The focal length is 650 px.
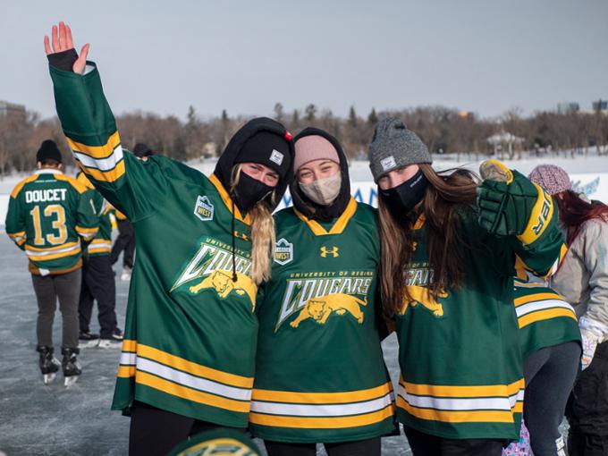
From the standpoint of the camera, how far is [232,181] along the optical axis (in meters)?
2.44

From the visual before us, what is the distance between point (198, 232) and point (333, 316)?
57 centimetres

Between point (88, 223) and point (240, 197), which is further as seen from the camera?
point (88, 223)

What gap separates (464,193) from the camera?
229 cm

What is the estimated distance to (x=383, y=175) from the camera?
7.99ft

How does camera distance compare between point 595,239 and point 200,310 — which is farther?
point 595,239

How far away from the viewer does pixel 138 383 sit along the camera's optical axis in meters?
2.23

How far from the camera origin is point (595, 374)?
116 inches

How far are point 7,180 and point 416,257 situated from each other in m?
40.1

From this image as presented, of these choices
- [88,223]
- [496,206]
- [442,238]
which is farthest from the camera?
[88,223]

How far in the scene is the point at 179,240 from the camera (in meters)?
2.29

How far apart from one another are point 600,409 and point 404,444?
1.26 metres

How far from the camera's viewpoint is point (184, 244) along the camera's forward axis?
2.29 meters

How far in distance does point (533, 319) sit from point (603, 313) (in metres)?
0.43

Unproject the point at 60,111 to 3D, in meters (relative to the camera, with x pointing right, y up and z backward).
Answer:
(-0.77, 0.37, -2.07)

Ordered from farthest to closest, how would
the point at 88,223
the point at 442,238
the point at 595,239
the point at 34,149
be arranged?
the point at 34,149, the point at 88,223, the point at 595,239, the point at 442,238

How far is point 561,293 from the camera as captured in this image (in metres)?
3.09

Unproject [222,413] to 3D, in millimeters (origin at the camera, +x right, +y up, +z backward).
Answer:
(-285, -647, -2283)

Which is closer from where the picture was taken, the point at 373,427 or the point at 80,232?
the point at 373,427

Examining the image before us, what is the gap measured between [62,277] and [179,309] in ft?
11.6

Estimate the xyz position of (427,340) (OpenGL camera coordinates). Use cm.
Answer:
(43, -39, -228)

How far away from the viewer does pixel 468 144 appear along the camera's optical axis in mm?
53469

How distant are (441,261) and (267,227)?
640 mm
